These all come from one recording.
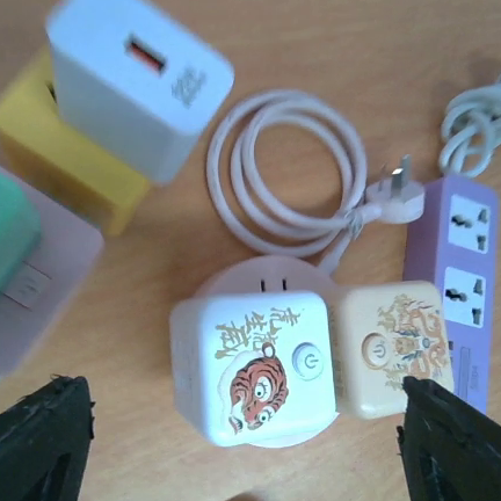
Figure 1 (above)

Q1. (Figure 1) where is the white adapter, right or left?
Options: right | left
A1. left

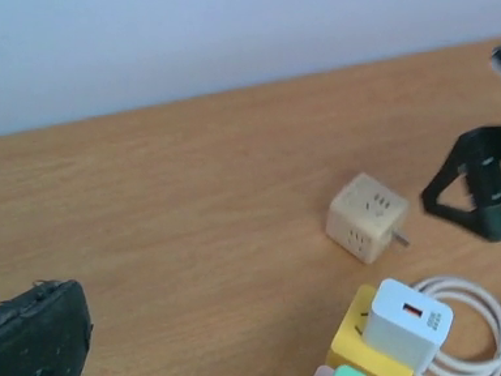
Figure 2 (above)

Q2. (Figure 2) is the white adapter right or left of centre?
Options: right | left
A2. right

